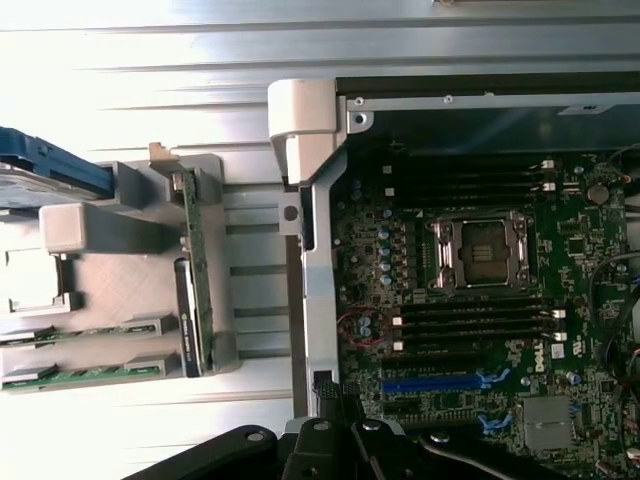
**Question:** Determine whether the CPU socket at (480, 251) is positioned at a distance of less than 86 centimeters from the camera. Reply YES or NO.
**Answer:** YES

